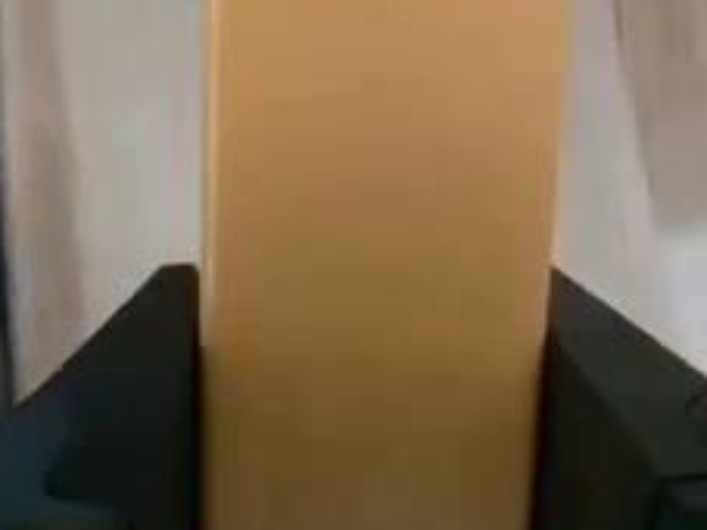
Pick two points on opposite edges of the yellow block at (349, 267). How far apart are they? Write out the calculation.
Real span ~ 3.1 cm
Edges: (202, 264), (545, 272)
Span in the image = sqrt((545 - 202)**2 + (272 - 264)**2) = 343 px
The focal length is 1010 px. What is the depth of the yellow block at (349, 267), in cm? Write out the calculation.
Distance = focal length * real span / span in the image = 1010 * 3.1 / 343 = 9.1 cm
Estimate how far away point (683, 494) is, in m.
0.060
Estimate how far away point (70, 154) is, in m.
0.322
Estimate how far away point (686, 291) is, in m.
0.257
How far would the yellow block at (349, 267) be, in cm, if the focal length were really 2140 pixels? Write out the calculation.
Distance = focal length * real span / span in the image = 2140 * 3.1 / 343 = 19.3 cm
